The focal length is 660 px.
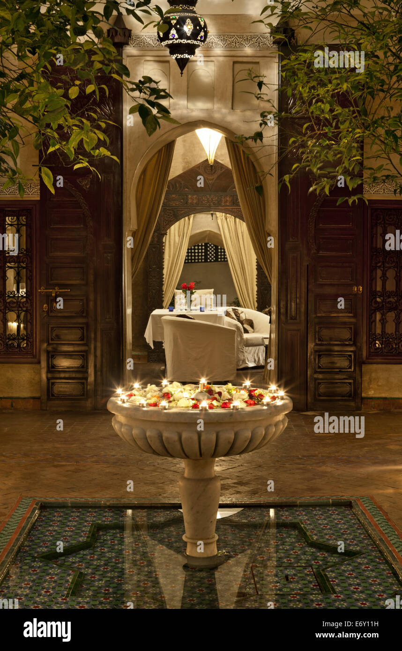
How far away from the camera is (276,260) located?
7.30 metres

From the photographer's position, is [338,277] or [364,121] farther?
[338,277]

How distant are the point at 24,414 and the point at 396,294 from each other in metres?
4.34

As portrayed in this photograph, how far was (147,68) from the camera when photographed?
23.7 ft

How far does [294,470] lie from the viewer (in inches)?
202

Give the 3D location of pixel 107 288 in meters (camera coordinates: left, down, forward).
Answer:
(1.02, -0.41, 7.26)

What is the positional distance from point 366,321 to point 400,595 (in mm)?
4728

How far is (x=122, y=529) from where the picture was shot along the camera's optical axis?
153 inches

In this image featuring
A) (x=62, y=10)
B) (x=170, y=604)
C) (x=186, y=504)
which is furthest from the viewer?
(x=186, y=504)

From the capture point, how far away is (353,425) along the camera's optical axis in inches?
269

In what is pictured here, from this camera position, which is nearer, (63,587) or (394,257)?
(63,587)

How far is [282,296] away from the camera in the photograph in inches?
286

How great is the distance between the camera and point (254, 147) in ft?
24.0

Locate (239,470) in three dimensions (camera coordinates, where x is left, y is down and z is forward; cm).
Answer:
(-30, 113, 517)

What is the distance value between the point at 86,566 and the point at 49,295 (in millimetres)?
4343

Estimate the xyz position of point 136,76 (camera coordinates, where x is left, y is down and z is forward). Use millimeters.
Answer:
(703, -2703, 7191)

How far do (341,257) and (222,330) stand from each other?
2108 mm

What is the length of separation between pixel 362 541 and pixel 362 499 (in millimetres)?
677

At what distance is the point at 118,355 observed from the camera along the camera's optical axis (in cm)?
731

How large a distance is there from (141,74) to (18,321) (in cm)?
306

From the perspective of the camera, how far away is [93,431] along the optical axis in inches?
255

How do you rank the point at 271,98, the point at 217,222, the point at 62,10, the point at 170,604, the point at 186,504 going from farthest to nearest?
the point at 217,222 → the point at 271,98 → the point at 186,504 → the point at 170,604 → the point at 62,10

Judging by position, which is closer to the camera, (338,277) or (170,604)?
(170,604)
